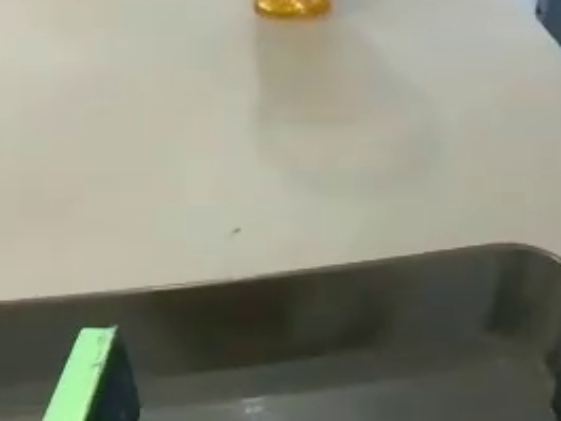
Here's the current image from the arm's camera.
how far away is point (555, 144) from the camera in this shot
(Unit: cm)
37.1cm
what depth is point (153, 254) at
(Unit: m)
0.326m
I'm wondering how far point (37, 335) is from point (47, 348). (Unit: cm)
0.6cm
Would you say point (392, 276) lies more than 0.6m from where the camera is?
No
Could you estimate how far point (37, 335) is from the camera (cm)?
26.6cm
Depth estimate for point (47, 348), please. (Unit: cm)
26.6cm
